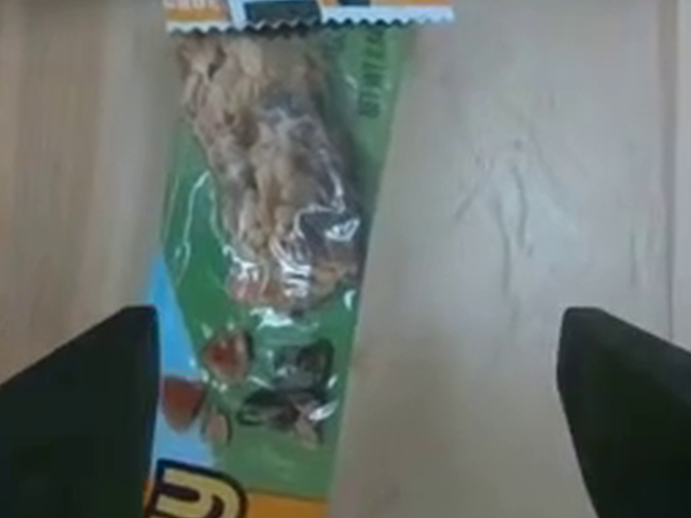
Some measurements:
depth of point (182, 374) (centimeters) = 12
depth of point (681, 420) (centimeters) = 8
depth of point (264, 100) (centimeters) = 13
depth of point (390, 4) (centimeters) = 13
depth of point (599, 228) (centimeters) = 15
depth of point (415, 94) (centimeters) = 15
